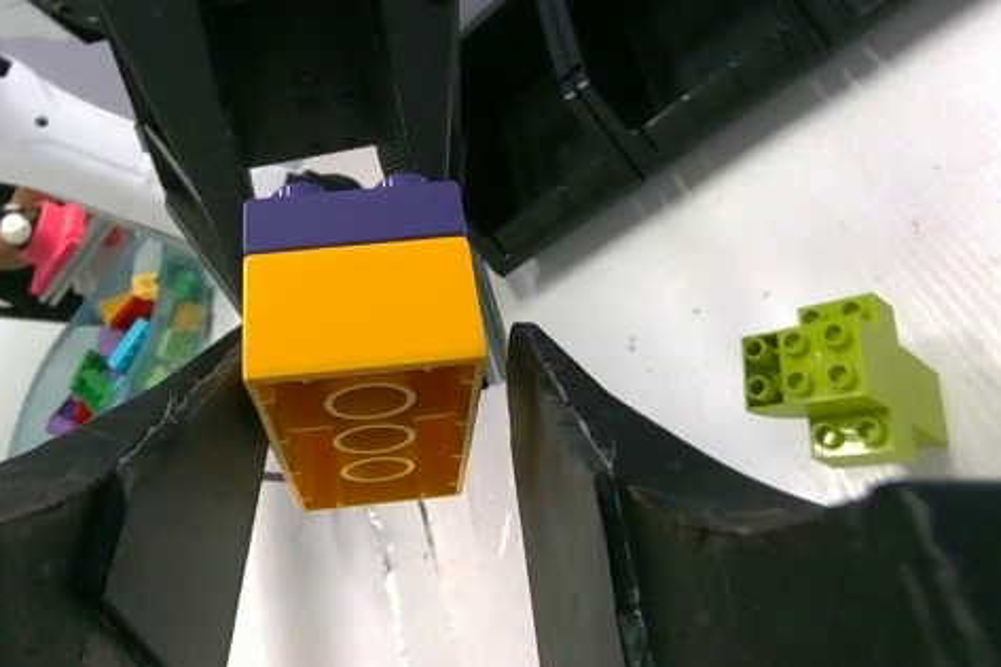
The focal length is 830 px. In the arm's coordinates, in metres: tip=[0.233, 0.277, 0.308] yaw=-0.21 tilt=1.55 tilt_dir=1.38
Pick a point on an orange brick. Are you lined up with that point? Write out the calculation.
Orange brick: pixel (362, 333)
Where the gripper would land if it went straight down: (990, 622)
Gap right in the image ≈ 0.024 m (measured in the arm's xy plane; from this camera angle, the point appears left of the landing spot)
Gap up in the image ≈ -0.021 m (measured in the arm's xy plane; from this camera angle, the point appears above the landing spot)
Image right, in the arm's axes = (cos(yaw), sin(yaw)) = (cos(-0.21), sin(-0.21)) = (0.978, -0.208)
Image up, in the arm's axes = (-sin(yaw), cos(yaw)) = (0.208, 0.978)
Move = gap right × image right + gap up × image up = 0.024 × (0.978, -0.208) + (-0.021) × (0.208, 0.978) = (0.019, -0.026) m
Target = tip + move = (0.233, 0.277) + (0.019, -0.026) = (0.252, 0.251) m
Length of the move = √(0.019² + (-0.026)²) = 0.032 m
Lined up (within 0.02 m)? 0.032 ≥ 0.02, so no
